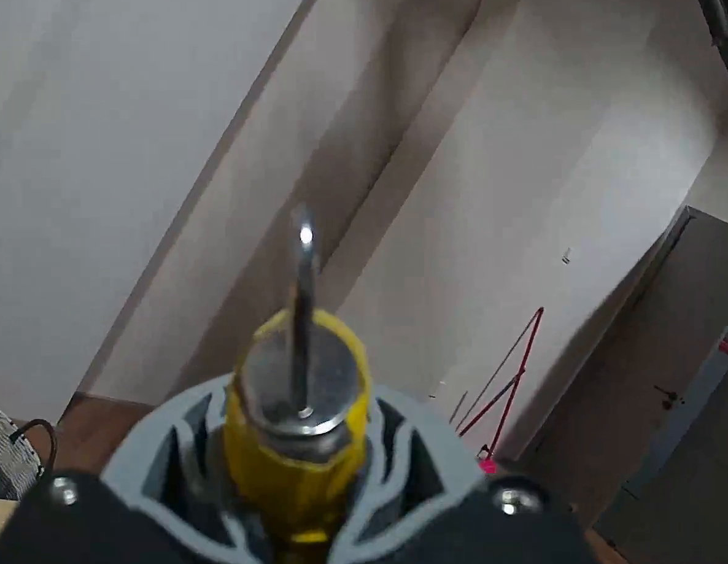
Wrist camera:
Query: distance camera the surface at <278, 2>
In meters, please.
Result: Around 1.523 meters.
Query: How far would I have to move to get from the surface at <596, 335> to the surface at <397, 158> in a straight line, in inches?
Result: approx 104.7 inches
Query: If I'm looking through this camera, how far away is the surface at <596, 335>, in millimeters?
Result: That's 4295 millimeters.
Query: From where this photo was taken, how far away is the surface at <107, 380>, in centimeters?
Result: Close to 200.5 centimeters.
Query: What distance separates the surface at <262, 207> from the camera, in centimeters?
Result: Roughly 205.6 centimeters from the viewpoint.
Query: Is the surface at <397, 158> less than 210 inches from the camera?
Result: yes
